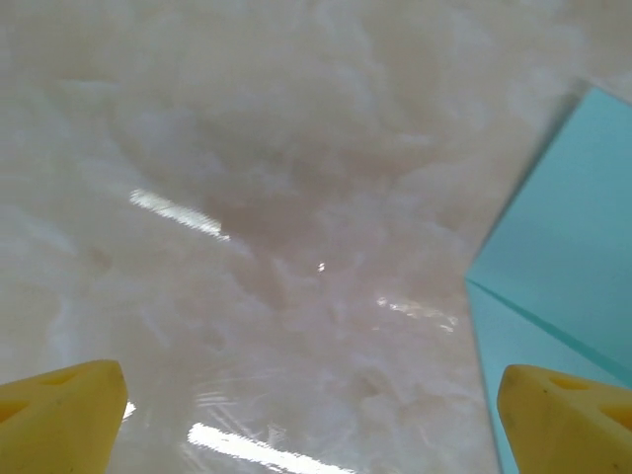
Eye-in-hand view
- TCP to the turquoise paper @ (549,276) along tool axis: 8.2 cm.
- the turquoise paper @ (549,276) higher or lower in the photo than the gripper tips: Higher.
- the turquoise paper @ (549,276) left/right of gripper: Right.
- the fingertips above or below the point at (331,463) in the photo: Above.
